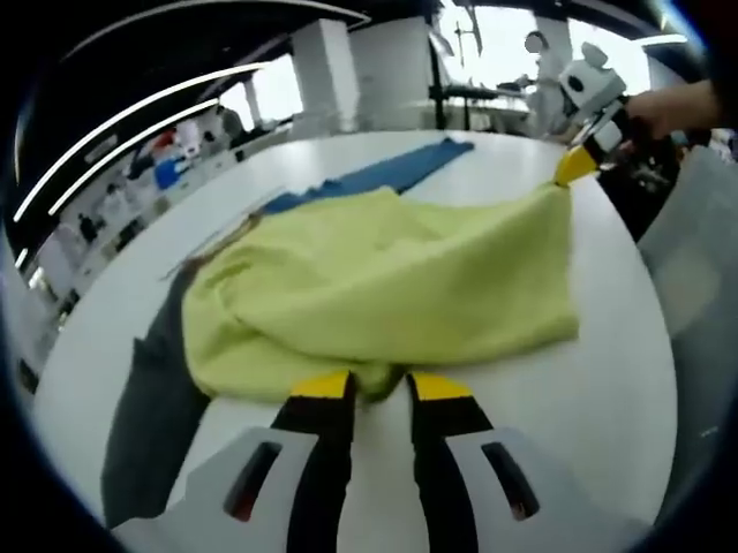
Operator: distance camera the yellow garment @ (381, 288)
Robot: About 5.3in.
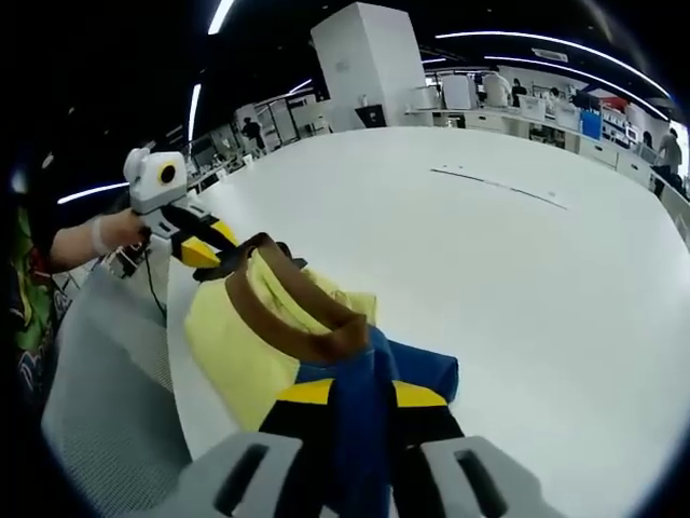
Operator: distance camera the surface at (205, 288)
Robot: About 6.0in.
